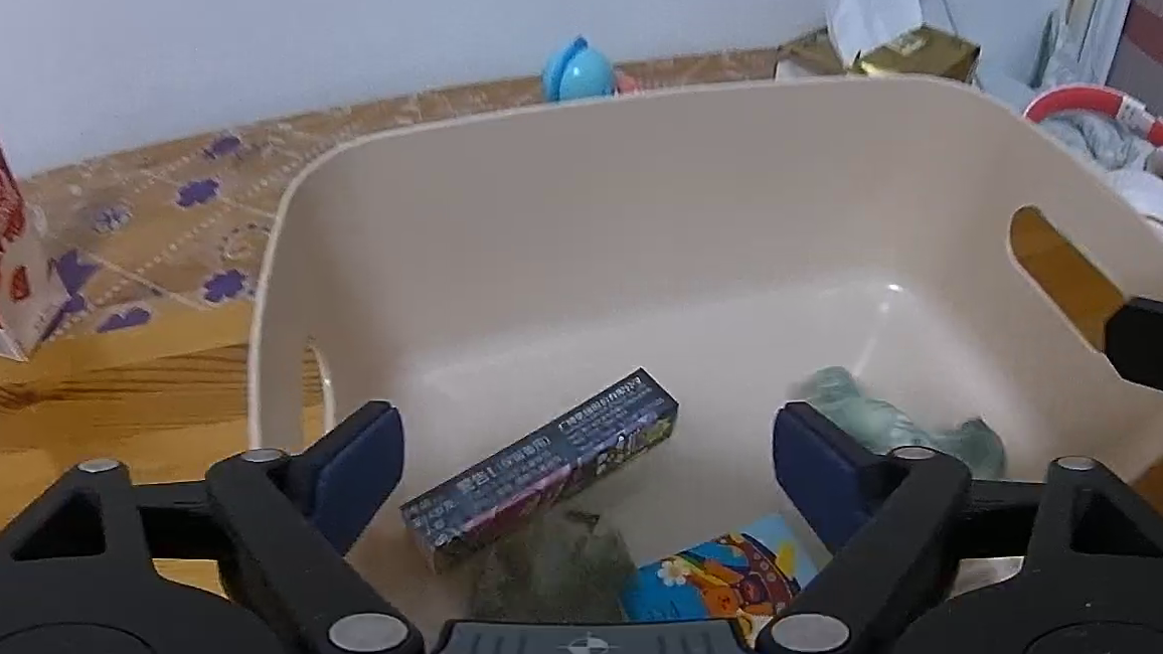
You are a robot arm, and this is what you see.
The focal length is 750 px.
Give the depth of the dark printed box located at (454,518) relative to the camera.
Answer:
244 millimeters
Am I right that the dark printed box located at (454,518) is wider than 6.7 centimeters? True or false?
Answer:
false
